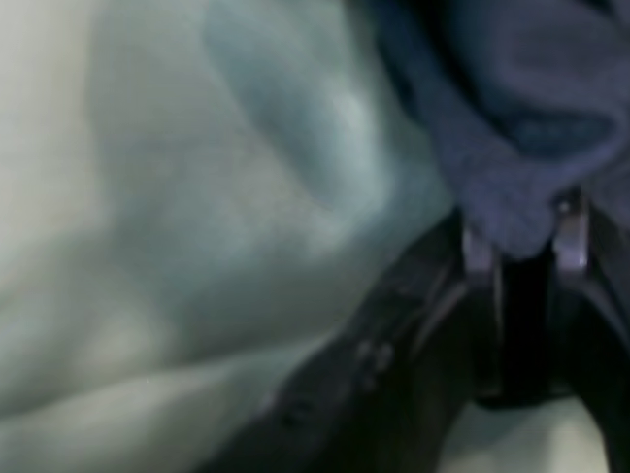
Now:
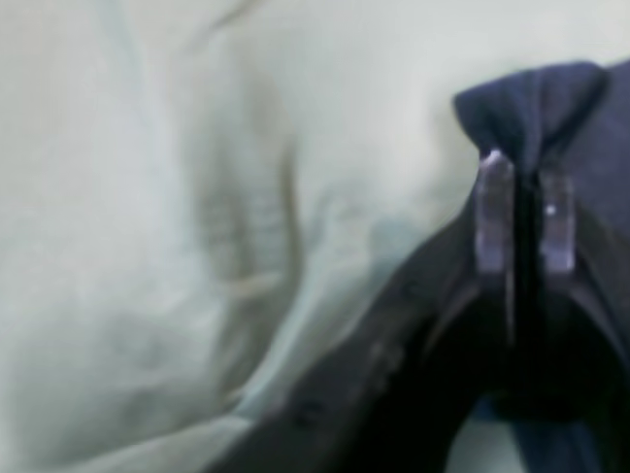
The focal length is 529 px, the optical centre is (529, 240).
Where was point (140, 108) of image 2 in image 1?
out of view
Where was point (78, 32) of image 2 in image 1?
out of view
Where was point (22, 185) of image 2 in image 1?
out of view
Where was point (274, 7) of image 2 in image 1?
out of view
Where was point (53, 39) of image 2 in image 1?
out of view
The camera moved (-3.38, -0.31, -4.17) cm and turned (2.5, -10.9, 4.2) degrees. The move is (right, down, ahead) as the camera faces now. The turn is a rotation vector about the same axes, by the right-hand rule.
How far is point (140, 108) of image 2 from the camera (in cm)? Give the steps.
Same point in image 1: out of view, so can't triangulate
Estimated depth: about 16.8 cm
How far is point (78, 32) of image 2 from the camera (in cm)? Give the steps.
Same point in image 1: out of view, so can't triangulate
Estimated depth: about 16.8 cm
